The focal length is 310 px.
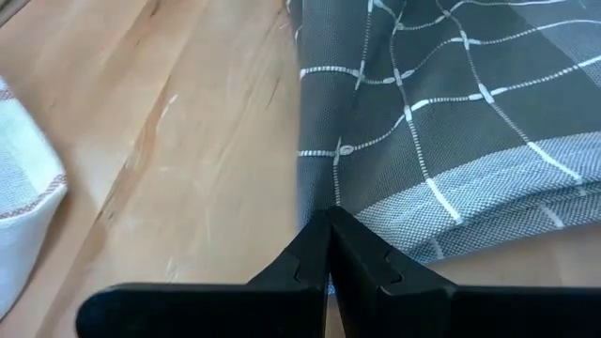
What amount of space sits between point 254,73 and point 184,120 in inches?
1.67

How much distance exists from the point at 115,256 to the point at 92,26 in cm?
15.0

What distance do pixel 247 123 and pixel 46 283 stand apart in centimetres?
9.8

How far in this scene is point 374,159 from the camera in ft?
0.464

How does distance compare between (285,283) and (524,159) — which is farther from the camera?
(524,159)

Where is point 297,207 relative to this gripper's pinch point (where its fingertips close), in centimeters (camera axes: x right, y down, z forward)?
(-1.2, -0.5, 1.0)

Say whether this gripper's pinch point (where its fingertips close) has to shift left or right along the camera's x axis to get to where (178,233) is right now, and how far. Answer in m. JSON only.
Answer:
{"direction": "left", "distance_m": 0.058}

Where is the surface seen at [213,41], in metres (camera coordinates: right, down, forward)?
(-0.050, -0.073, 0.169)

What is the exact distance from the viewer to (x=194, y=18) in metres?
0.180

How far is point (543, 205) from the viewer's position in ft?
0.423

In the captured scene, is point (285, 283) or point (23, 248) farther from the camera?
point (23, 248)

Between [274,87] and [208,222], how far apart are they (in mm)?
73

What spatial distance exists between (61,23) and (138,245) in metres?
0.164

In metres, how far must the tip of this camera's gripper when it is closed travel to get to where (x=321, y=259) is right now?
0.041

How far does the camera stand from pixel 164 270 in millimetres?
111

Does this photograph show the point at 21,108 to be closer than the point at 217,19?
Yes

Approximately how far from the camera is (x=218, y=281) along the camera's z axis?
10.8cm

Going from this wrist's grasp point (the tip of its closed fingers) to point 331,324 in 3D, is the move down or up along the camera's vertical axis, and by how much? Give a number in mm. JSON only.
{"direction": "down", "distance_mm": 31}

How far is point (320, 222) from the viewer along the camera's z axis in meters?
0.094

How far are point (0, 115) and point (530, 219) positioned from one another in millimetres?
236

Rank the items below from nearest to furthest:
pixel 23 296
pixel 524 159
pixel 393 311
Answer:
pixel 393 311
pixel 23 296
pixel 524 159

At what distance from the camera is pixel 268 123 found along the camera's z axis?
14.0cm

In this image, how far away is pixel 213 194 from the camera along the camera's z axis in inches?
4.90

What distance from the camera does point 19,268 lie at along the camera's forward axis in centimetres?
11.3

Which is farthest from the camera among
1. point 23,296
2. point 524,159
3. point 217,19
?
point 217,19

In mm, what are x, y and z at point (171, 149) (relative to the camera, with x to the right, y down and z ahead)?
(-59, -10, 136)

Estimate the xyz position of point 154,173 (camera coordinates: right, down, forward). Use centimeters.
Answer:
(-6.4, 0.0, 13.1)
